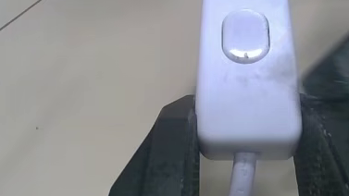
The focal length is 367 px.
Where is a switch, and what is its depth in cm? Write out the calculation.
Pixel: (246, 57)
Opposite edges: (221, 36), (269, 36)
Span in pixels = 269 − 221 = 48 px
Actual span ≈ 1.2 cm
Depth = focal length × actual span ÷ span in pixels = 367 × 1.2 ÷ 48 = 9.2 cm
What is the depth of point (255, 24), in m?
0.094
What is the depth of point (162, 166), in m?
0.067
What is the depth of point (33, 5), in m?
0.243
